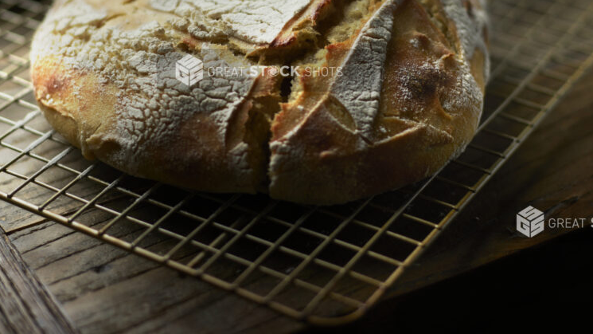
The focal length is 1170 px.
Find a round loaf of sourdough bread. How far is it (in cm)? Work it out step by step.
Location: (269, 54)
Edge pixels: (30, 54), (486, 57)
Apparent size = sqrt((486 - 30)^2 + (57 - 54)^2) = 456 px
Actual size: about 21.0 cm
Depth = focal length * actual size / apparent size = 1170 * 21.0 / 456 = 53.9 cm
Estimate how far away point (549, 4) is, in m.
0.700
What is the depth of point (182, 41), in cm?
54.2
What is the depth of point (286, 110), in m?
0.515
